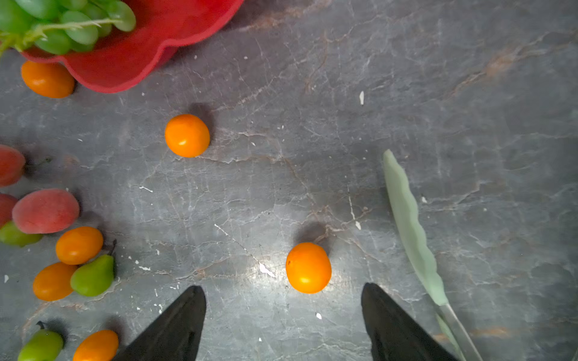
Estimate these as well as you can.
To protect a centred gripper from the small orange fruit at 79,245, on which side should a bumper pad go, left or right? left
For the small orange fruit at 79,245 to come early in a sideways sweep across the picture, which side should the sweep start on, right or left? left
